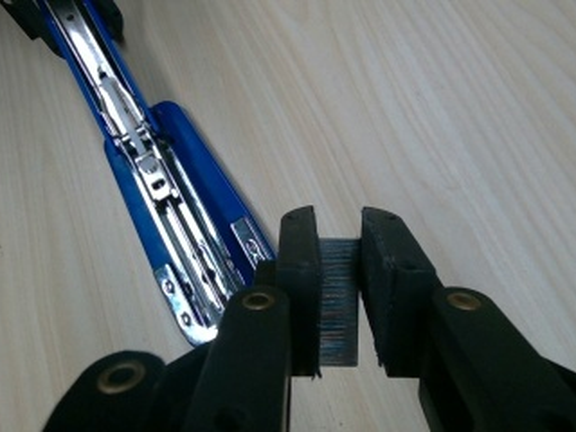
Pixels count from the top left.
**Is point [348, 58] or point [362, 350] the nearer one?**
Point [362, 350].

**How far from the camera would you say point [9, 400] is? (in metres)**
Roughly 0.204 m.

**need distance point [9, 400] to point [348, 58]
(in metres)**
Roughly 0.255 m.

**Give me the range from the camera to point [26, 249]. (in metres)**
Roughly 0.222 m.

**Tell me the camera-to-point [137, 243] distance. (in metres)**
Roughly 0.213 m.

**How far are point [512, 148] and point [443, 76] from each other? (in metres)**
Roughly 0.053 m.

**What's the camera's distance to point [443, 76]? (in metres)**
Roughly 0.210 m.

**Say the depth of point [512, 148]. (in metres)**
Roughly 0.196 m.

